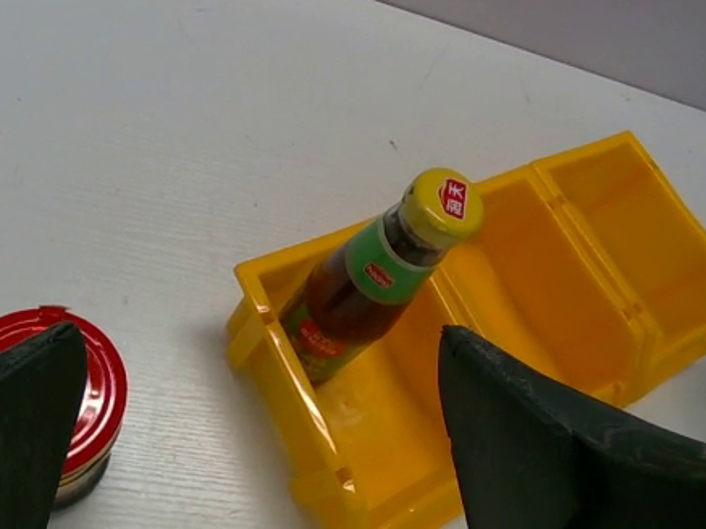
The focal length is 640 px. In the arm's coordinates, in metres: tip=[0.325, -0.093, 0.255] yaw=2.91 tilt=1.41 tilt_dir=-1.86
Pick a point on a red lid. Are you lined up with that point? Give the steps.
Red lid: at (102, 406)
Where the gripper would land if lowered straight down: (132, 503)
Offset right in the picture ≈ -0.029 m
Offset up in the picture ≈ 0.013 m
Picture right, in the arm's axes = (cos(yaw), sin(yaw)) = (cos(2.91), sin(2.91)) = (-0.973, 0.230)
Picture up, in the arm's axes = (-sin(yaw), cos(yaw)) = (-0.230, -0.973)
Move = offset right × picture right + offset up × picture up = -0.029 × (-0.973, 0.230) + 0.013 × (-0.230, -0.973) = (0.025, -0.019) m
Target = tip + move = (0.325, -0.093) + (0.025, -0.019) = (0.350, -0.112) m
Distance to move = √(0.025² + (-0.019)²) = 0.031 m
Lined up (within 0.02 m)? 0.031 ≥ 0.02, so no
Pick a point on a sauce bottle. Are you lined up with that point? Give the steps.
Sauce bottle: at (353, 296)
Where the gripper would land if lowered straight down: (132, 503)
Offset right in the picture ≈ 0.081 m
Offset up in the picture ≈ 0.080 m
Picture right, in the arm's axes = (cos(yaw), sin(yaw)) = (cos(2.91), sin(2.91)) = (-0.973, 0.230)
Picture up, in the arm's axes = (-sin(yaw), cos(yaw)) = (-0.230, -0.973)
Move = offset right × picture right + offset up × picture up = 0.081 × (-0.973, 0.230) + 0.080 × (-0.230, -0.973) = (-0.097, -0.059) m
Target = tip + move = (0.325, -0.093) + (-0.097, -0.059) = (0.228, -0.152) m
Distance to move = √((-0.097)² + (-0.059)²) = 0.114 m
Lined up (within 0.02 m)? 0.114 ≥ 0.02, so no
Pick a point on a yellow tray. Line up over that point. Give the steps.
Yellow tray: at (590, 272)
Where the gripper would land if lowered straight down: (132, 503)
Offset right in the picture ≈ 0.275 m
Offset up in the picture ≈ 0.147 m
Picture right, in the arm's axes = (cos(yaw), sin(yaw)) = (cos(2.91), sin(2.91)) = (-0.973, 0.230)
Picture up, in the arm's axes = (-sin(yaw), cos(yaw)) = (-0.230, -0.973)
Move = offset right × picture right + offset up × picture up = 0.275 × (-0.973, 0.230) + 0.147 × (-0.230, -0.973) = (-0.301, -0.080) m
Target = tip + move = (0.325, -0.093) + (-0.301, -0.080) = (0.024, -0.173) m
Distance to move = √((-0.301)² + (-0.080)²) = 0.311 m
Lined up to begin with (within 0.02 m)? 0.311 ≥ 0.02, so no
